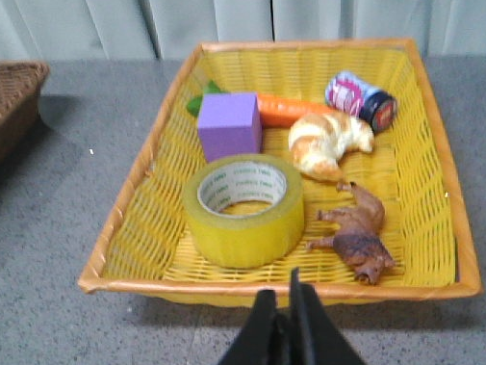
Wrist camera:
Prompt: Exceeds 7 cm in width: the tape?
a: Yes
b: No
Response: a

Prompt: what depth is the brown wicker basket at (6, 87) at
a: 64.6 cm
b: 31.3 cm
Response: a

